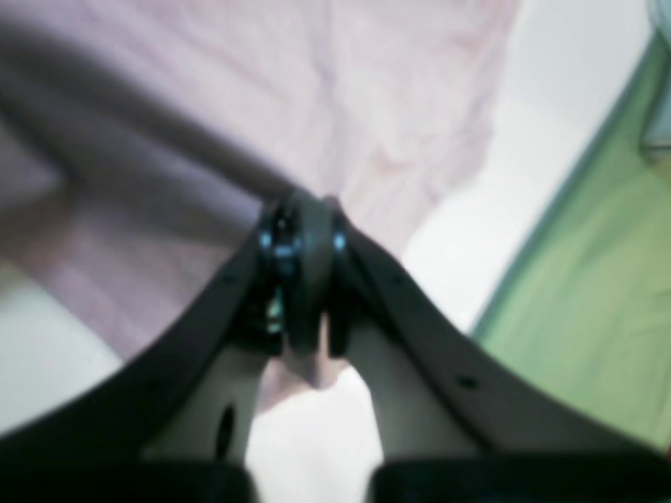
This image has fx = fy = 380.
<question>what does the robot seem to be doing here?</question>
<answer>handling or folding some cloth</answer>
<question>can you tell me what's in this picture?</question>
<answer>a blurry close-up of a dark gripper over a pale pink piece of cloth on a white surface, with a green area off to the right.</answer>
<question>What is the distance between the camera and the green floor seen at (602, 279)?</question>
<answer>about 13.5 inches</answer>
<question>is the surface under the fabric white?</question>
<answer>yes, it's white</answer>
